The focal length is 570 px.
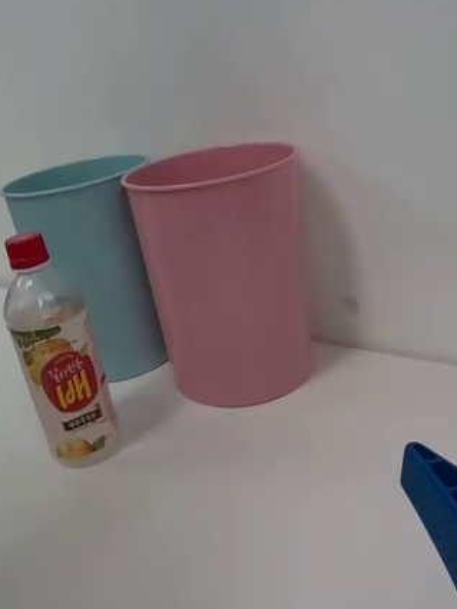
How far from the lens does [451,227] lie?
0.514 meters

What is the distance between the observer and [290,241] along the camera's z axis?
0.507 m

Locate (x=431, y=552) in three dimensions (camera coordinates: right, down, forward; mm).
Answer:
(131, 161, 371)

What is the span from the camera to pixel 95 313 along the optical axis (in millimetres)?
583

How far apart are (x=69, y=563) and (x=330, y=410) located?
0.258 m

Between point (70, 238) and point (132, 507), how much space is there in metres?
0.261

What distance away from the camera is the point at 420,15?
456 mm

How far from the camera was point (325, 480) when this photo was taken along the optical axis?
0.442 m

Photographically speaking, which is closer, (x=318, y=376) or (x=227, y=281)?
(x=227, y=281)

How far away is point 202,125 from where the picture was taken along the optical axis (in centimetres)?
60.6

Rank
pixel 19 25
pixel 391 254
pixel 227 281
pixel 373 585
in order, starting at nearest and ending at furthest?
1. pixel 373 585
2. pixel 227 281
3. pixel 391 254
4. pixel 19 25

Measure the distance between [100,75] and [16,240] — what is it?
310 mm

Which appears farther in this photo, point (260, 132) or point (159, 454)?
point (260, 132)

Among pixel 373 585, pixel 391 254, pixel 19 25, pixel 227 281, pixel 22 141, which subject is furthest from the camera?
pixel 22 141

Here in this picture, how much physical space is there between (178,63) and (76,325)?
1.021ft

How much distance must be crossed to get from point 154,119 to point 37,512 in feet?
1.412

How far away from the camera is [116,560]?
397 mm

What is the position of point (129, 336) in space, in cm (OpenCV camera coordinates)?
(-10.7, 3.4, 60.6)

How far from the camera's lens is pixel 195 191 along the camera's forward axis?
45.0cm

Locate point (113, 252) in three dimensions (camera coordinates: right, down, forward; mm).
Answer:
(-116, -52, 564)

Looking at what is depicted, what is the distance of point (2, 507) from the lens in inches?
18.19

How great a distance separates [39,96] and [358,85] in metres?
0.430

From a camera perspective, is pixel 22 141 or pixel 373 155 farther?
pixel 22 141
